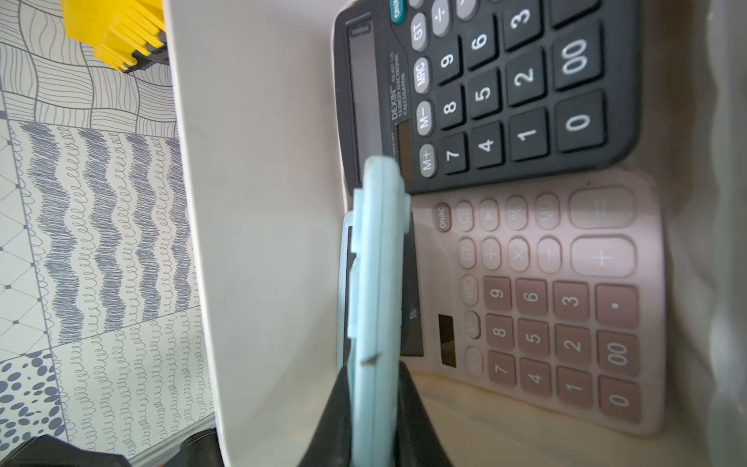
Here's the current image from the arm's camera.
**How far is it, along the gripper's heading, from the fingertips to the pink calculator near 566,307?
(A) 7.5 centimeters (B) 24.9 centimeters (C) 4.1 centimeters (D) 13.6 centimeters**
C

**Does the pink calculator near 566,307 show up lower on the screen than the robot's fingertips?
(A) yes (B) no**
B

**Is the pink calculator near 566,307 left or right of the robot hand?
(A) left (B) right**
B

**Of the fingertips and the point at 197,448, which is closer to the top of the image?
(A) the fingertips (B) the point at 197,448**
A

